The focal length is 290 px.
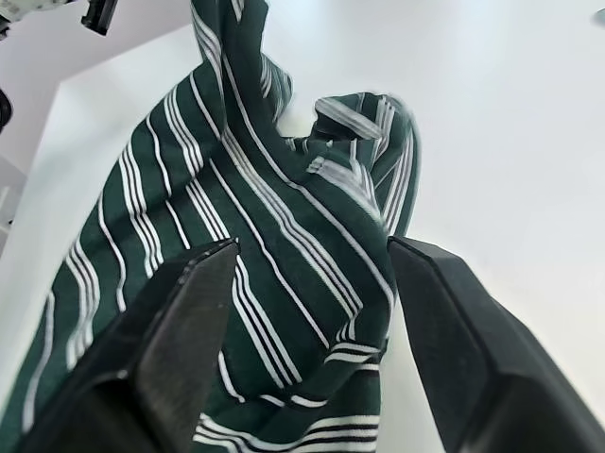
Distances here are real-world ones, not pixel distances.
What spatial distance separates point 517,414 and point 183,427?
6.6 centimetres

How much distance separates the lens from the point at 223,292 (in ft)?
0.290

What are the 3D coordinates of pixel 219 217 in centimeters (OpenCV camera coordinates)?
(-6.4, -1.7, 21.3)

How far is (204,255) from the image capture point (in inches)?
3.06

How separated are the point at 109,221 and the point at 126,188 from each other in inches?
1.23

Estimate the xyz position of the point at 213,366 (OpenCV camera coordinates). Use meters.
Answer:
(-0.025, 0.035, 0.078)

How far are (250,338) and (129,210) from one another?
0.161 metres

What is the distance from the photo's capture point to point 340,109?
0.733 ft

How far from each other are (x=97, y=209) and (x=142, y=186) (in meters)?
0.047

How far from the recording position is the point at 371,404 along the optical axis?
0.110 metres

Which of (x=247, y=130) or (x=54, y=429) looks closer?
(x=54, y=429)

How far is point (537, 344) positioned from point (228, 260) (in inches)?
3.14

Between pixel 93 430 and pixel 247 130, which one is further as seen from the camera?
pixel 247 130

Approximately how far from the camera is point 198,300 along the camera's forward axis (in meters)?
0.070

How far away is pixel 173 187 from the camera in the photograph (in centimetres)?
23.5

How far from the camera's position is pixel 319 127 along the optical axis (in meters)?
0.226

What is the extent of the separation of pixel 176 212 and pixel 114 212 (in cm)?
5.8

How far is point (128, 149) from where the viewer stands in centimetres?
26.6

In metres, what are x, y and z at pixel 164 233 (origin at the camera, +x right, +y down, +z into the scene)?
(-0.109, -0.005, 0.220)

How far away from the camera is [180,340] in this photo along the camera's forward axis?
2.42 inches
